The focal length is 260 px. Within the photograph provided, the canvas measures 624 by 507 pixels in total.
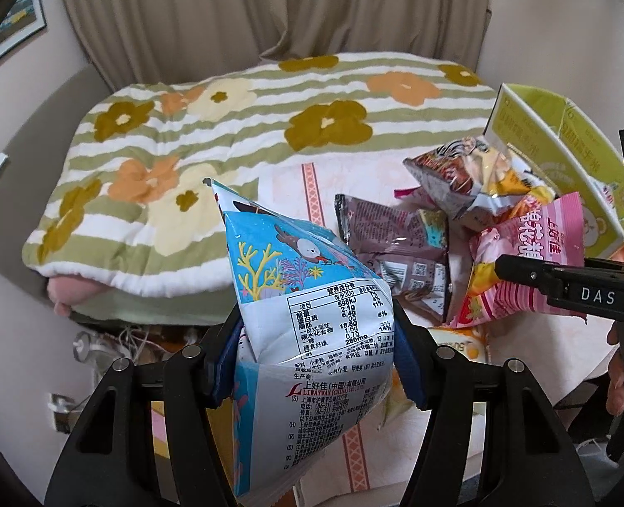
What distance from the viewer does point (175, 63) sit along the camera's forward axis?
0.968 m

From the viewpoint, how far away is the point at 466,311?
0.575 feet

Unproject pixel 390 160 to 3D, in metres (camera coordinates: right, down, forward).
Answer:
(0.116, -0.137, 0.346)

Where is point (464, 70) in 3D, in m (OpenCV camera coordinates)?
(0.761, -0.902, 0.860)

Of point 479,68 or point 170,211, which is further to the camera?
point 479,68

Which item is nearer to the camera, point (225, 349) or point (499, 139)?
point (225, 349)

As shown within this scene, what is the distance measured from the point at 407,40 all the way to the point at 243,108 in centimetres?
103.1

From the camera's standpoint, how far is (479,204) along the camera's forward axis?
18.3 cm

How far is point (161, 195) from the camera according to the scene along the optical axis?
1.887 ft

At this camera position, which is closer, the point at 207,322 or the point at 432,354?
the point at 432,354

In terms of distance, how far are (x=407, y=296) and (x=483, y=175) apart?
128 mm

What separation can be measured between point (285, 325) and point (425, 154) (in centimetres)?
21.2

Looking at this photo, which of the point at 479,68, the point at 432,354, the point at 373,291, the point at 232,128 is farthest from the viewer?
the point at 479,68

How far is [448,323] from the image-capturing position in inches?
8.04

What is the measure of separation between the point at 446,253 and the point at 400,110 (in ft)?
2.328

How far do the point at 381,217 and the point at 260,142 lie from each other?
1.820 ft

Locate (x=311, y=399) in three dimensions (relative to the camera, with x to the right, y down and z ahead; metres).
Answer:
(0.000, 0.050, 0.078)

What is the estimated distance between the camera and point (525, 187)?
162 mm

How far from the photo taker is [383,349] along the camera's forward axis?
9.2 cm

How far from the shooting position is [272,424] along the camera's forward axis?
72 millimetres

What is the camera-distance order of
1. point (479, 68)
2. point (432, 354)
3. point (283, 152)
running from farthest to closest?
1. point (479, 68)
2. point (283, 152)
3. point (432, 354)

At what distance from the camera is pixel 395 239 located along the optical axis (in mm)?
206

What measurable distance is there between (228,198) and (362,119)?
73.8cm
